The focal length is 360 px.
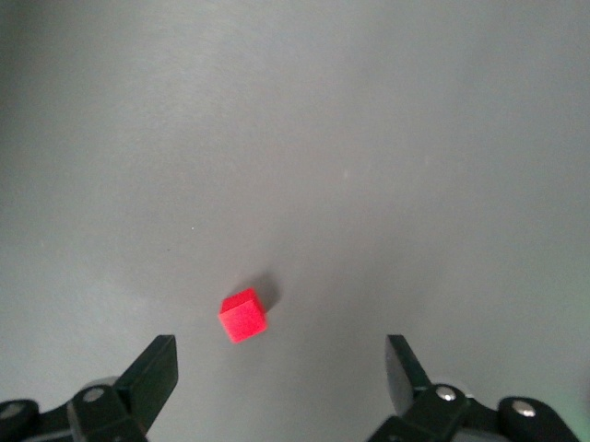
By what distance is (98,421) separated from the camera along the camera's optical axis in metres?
0.092

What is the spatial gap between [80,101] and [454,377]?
500mm

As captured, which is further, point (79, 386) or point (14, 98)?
point (79, 386)

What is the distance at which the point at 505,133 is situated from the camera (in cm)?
37.5

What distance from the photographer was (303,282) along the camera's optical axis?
38.4 centimetres

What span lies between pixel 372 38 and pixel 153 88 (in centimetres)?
21.6

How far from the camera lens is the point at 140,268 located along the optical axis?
36.4 cm

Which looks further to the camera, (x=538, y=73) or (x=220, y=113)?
(x=538, y=73)

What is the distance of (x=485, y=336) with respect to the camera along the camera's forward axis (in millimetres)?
417

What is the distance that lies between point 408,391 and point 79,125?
1.171 ft

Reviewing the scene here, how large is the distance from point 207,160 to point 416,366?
0.286m

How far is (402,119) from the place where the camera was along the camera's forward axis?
1.189 feet

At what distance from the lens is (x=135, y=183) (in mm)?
348

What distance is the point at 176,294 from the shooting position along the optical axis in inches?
14.68

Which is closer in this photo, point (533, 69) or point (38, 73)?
point (38, 73)

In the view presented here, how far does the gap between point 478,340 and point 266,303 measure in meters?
0.254

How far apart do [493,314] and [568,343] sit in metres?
0.110

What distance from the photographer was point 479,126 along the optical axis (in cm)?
37.1

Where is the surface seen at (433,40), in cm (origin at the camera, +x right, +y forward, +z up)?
(13.5, 35.1, 18.1)

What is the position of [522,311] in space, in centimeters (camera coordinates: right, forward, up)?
(26.4, 41.5, -10.5)

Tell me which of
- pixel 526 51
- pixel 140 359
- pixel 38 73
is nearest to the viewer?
pixel 140 359

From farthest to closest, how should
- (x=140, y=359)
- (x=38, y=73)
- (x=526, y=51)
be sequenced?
(x=526, y=51) → (x=38, y=73) → (x=140, y=359)

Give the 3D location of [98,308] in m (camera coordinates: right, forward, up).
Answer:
(-0.206, 0.367, -0.090)
